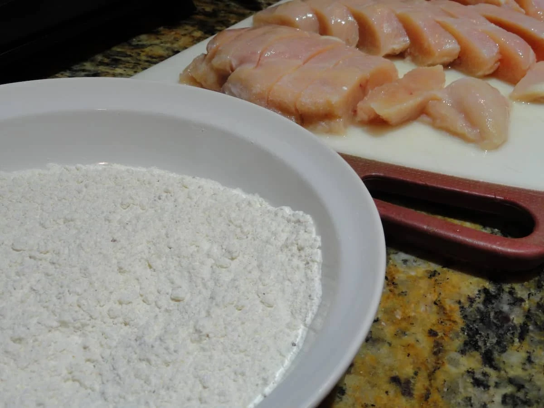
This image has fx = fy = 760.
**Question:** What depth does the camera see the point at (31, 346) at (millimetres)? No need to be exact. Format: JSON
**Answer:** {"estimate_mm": 296}

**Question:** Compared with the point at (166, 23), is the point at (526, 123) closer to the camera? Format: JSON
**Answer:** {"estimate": true}

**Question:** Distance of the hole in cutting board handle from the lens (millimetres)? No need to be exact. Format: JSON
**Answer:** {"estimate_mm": 376}

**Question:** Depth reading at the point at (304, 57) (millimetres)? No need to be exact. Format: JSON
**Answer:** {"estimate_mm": 424}

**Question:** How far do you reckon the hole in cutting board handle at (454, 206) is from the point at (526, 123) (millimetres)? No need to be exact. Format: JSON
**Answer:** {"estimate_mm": 77}

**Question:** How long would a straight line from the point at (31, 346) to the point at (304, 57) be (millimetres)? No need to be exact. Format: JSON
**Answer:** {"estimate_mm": 219}

